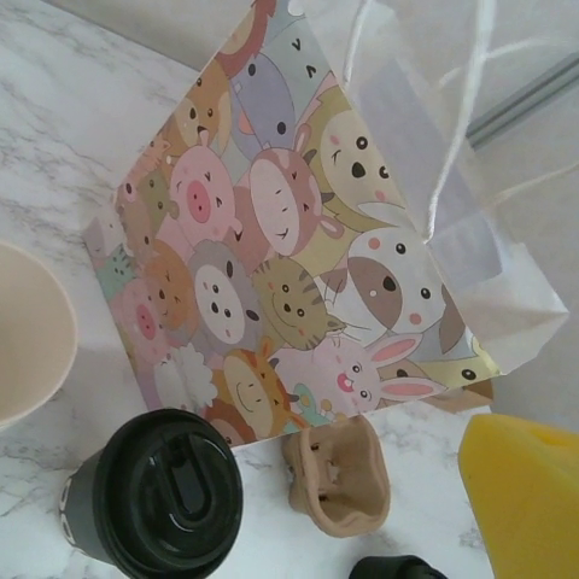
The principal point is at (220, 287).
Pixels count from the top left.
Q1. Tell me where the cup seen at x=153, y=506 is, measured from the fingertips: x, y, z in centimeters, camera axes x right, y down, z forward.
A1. (-3.3, 7.7, 13.3)

